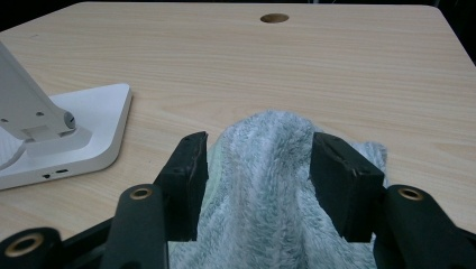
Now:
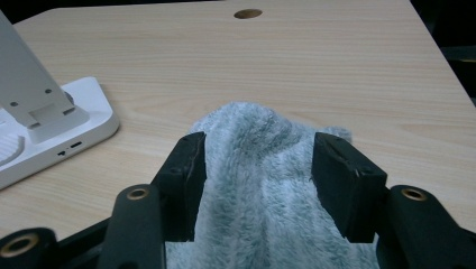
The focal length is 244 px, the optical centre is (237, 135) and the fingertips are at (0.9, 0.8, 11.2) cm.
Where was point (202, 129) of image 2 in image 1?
[237, 135]
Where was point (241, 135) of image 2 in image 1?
[281, 144]
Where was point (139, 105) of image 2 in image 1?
[167, 104]
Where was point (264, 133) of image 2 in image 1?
[301, 144]
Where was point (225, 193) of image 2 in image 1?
[267, 203]
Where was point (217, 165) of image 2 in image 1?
[258, 174]
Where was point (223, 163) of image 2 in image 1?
[265, 172]
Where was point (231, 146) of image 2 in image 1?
[272, 156]
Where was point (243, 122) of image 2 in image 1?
[282, 132]
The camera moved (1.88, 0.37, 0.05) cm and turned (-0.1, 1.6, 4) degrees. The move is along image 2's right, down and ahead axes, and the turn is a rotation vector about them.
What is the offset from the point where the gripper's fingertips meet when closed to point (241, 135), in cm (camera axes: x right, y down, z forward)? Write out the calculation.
In image 1: (281, 144)
Lens distortion: small
With the camera's turn undone = (281, 144) rotated by (0.1, -1.6, -4) degrees = (275, 141)
Parallax in x = 275 - 241 = 34 px
Pixels from centre = 275 - 237 = 38 px
Depth = (focal length * move right - pixels from centre * move ahead) / parallax = (244 * 1.88 - 38 * 0.05) / 34 = (458.72 - 1.9) / 34 = 456.82 / 34 = 13.4 cm
Right of the camera = (x - centre x) * depth / focal length = (241 - 237) * 13.4 / 244 = 0.2 cm
Down from the camera = (y - centre y) * depth / focal length = (135 - 135) * 13.4 / 244 = 0.0 cm
Offset = (right, down, depth) - fingertips = (0.2, 0.0, 13.4) - (0.9, 0.8, 11.2) = (-0.7, -0.8, 2.2) cm
If I closed now, would that point be between the fingertips? no
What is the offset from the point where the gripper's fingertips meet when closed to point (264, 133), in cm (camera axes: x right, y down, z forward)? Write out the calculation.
In image 1: (301, 144)
Lens distortion: small
With the camera's turn undone = (301, 144) rotated by (0.1, -1.6, -4) degrees = (294, 139)
Parallax in x = 294 - 264 = 30 px
Pixels from centre = 294 - 237 = 57 px
Depth = (focal length * move right - pixels from centre * move ahead) / parallax = (244 * 1.88 - 57 * 0.05) / 30 = (458.72 - 2.85) / 30 = 455.87 / 30 = 15.2 cm
Right of the camera = (x - centre x) * depth / focal length = (264 - 237) * 15.2 / 244 = 1.7 cm
Down from the camera = (y - centre y) * depth / focal length = (133 - 135) * 15.2 / 244 = -0.1 cm
Offset = (right, down, depth) - fingertips = (1.7, -0.1, 15.2) - (0.9, 0.8, 11.2) = (0.8, -0.9, 4.0) cm
If I closed now, would that point be between the fingertips? no
